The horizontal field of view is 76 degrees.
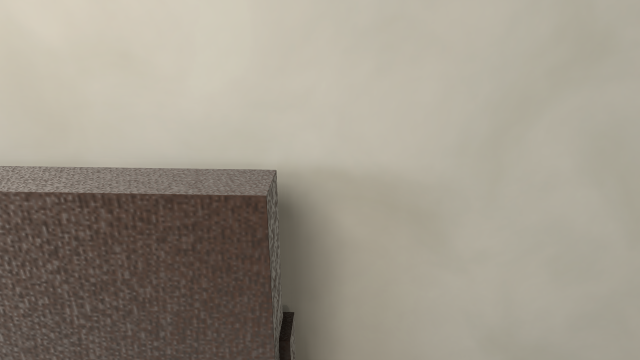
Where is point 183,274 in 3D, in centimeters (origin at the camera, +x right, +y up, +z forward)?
(-30.0, -20.8, 89.4)

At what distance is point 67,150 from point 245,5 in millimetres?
584

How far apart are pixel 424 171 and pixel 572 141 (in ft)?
1.16

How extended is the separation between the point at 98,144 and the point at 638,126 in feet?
4.28

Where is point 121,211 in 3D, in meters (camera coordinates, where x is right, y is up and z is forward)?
(-0.410, -0.065, 0.840)

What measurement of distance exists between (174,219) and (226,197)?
124 mm

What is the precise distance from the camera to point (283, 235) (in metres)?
1.10

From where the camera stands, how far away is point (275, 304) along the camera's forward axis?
967 millimetres

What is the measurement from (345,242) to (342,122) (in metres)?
0.33

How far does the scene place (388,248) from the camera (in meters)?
1.10

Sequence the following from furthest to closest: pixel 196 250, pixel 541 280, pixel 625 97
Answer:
1. pixel 541 280
2. pixel 625 97
3. pixel 196 250

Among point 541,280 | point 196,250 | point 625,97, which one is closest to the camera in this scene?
point 196,250

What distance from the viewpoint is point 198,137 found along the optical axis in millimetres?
1005

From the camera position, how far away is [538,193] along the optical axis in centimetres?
102.7

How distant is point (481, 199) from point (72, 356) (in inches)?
42.87

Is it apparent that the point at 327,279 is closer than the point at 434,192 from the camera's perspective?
No

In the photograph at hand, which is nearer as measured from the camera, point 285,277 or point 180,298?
point 180,298

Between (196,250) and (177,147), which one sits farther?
(177,147)

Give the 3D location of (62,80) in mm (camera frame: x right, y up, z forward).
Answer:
(-610, 236, 964)

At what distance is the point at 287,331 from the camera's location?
1.06 m

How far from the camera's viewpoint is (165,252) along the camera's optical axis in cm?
87.4

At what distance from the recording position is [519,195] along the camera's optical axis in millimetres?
1031

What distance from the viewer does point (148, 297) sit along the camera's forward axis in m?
0.92
